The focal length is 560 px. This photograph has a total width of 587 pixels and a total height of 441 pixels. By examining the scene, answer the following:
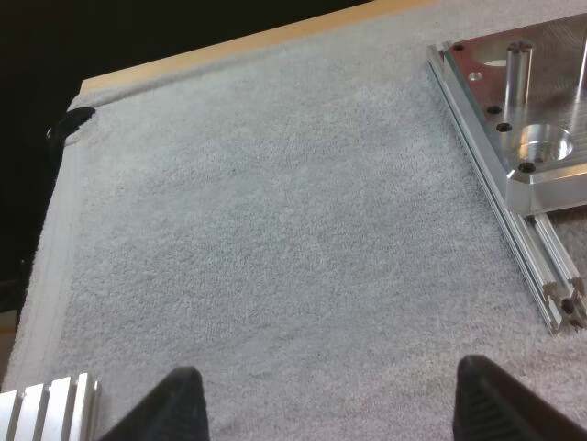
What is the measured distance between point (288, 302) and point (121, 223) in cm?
19.3

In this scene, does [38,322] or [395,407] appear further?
[38,322]

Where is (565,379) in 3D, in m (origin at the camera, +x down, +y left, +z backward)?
(0.087, -0.152, -0.328)

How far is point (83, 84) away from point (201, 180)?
291 millimetres

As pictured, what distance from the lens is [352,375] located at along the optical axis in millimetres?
359

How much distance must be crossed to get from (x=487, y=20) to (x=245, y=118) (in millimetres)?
286

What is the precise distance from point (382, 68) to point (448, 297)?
30.1cm

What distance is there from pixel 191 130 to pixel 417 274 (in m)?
0.304

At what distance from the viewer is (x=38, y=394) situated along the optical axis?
0.382 metres

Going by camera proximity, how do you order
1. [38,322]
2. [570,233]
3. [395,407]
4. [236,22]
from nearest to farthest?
[395,407] → [570,233] → [38,322] → [236,22]

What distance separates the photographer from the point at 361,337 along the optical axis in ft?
1.232

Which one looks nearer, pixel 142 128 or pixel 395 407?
pixel 395 407

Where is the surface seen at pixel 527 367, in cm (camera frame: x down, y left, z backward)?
(8.2, -13.4, -33.8)

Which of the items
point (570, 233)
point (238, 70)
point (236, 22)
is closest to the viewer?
point (570, 233)

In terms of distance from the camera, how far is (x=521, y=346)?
0.348m

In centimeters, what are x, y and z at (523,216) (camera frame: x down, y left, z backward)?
(-1.0, -15.1, -38.8)

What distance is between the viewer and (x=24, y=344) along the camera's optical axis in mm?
433

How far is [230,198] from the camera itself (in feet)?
1.640

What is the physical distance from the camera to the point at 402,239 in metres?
0.427

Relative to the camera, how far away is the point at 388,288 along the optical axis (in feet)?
1.307

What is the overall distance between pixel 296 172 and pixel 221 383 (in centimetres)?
20.9

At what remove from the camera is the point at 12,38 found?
2.409 feet

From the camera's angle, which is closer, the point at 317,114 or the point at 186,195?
the point at 186,195
